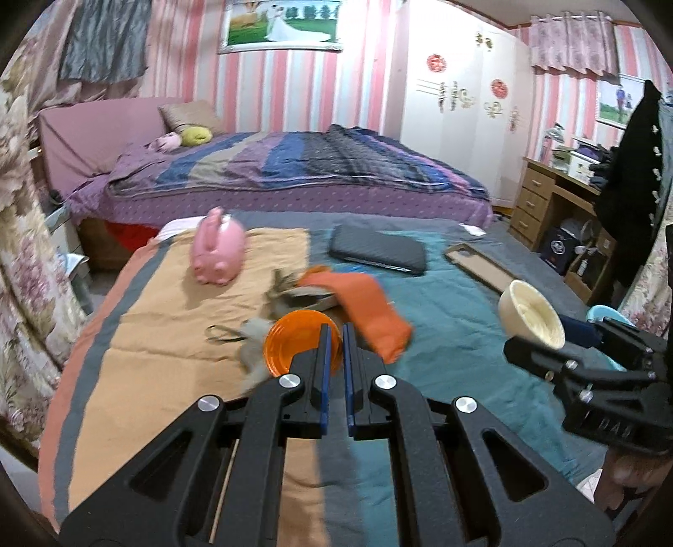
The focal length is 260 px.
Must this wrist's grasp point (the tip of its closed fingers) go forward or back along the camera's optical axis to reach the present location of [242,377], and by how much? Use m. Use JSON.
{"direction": "forward", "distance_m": 0.075}

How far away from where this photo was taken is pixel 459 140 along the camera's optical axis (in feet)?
6.70

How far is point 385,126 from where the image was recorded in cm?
246.2

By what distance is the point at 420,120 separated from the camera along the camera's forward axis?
76.68 inches

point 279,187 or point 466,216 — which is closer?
point 279,187

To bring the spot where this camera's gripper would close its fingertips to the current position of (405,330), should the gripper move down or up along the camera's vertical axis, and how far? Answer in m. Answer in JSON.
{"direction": "down", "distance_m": 0.028}

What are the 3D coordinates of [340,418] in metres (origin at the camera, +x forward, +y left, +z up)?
(0.187, -0.004, -0.123)

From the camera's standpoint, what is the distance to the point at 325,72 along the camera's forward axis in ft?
6.96

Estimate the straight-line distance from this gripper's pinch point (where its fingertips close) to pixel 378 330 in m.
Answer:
0.10

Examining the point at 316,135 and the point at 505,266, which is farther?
the point at 316,135

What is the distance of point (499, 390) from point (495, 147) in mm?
2720

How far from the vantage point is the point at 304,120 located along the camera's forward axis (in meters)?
2.40

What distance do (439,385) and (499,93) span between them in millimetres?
2863

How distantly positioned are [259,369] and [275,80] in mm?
2837

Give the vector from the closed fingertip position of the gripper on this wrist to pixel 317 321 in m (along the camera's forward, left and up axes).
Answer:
(0.001, 0.009, 0.007)

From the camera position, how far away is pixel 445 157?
7.007 ft

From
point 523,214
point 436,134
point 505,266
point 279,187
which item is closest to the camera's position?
point 505,266

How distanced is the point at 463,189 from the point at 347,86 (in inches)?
81.36

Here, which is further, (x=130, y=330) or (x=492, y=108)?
(x=492, y=108)

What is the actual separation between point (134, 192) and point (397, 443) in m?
1.17

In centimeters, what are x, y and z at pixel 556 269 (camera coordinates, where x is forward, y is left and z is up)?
(147.5, -170.0, -0.9)

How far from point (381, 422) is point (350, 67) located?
294.4 cm

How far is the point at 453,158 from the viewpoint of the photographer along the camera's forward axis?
2.14m

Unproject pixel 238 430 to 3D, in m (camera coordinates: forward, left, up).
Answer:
(0.063, 0.029, -0.049)

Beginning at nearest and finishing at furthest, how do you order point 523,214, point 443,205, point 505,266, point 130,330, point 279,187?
point 130,330 → point 505,266 → point 279,187 → point 443,205 → point 523,214

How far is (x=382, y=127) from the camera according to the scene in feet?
8.20

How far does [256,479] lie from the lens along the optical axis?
0.132 ft
